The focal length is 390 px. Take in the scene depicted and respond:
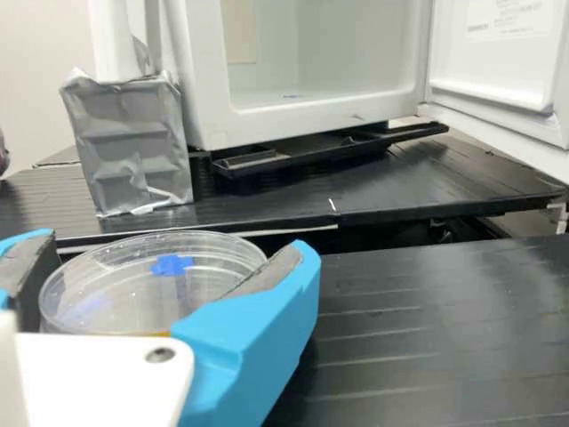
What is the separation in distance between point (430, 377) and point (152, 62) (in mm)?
398

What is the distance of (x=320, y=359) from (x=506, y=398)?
67 millimetres

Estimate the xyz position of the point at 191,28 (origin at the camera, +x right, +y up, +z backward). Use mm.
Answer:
(-84, 162, -342)

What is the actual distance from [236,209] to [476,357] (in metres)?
0.228

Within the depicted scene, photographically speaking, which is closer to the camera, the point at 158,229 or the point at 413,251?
the point at 413,251

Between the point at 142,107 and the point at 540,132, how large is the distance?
0.317 metres

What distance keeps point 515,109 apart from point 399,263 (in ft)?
0.658

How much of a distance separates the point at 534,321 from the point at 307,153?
0.267m

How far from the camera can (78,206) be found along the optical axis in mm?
378

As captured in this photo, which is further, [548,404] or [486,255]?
[486,255]

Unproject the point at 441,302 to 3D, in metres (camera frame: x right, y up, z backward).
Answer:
(0.075, -0.044, -0.190)

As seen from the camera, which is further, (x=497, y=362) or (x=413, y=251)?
(x=413, y=251)

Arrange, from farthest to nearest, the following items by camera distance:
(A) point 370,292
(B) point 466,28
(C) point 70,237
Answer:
(B) point 466,28, (C) point 70,237, (A) point 370,292

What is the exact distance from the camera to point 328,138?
0.485m

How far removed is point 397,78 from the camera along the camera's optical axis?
523mm

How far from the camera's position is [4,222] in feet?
1.152

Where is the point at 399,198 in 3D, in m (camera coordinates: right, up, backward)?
(0.097, 0.013, -0.337)

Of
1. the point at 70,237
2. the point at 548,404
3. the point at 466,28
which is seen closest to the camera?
the point at 548,404

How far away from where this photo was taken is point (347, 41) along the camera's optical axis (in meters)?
0.587

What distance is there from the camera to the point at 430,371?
151 mm

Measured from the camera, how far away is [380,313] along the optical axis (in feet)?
0.605

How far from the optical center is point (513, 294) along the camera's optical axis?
194mm

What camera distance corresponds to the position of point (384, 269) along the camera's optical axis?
21.9 cm
